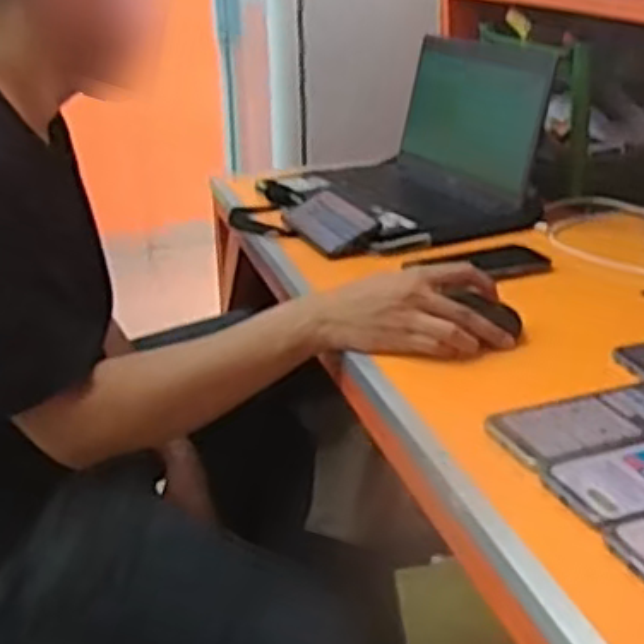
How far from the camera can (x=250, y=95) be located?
2.20 meters

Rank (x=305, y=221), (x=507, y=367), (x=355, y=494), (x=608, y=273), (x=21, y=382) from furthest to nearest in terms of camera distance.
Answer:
1. (x=355, y=494)
2. (x=305, y=221)
3. (x=608, y=273)
4. (x=21, y=382)
5. (x=507, y=367)

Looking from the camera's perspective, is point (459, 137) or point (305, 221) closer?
point (305, 221)

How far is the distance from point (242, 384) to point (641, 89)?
0.75 meters

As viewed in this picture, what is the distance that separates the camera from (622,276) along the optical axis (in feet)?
3.50

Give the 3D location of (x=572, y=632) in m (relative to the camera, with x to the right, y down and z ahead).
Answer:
(0.142, 0.176, 0.545)

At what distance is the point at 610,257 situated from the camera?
1124 millimetres

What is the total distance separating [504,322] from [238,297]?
0.68 m

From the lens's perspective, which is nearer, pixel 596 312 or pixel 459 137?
pixel 596 312

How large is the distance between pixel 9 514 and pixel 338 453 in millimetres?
509

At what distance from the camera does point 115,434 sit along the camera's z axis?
0.93 m

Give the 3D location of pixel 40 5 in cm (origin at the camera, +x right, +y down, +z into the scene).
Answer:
(-28.1, -31.5, 99.3)

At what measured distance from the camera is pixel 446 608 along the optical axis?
49.05 inches

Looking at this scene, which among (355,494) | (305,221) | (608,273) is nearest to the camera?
(608,273)

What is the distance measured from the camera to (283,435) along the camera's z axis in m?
1.40

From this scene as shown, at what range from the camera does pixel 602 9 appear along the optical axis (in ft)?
3.52

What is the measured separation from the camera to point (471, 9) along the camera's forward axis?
58.72 inches

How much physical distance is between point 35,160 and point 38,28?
13.8cm

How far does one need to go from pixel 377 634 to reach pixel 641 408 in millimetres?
566

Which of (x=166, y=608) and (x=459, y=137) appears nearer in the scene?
(x=166, y=608)

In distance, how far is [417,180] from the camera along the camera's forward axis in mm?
1436

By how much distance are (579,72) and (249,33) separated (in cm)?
107.4

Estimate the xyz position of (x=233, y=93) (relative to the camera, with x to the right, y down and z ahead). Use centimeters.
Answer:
(-19.7, -51.4, 221.7)
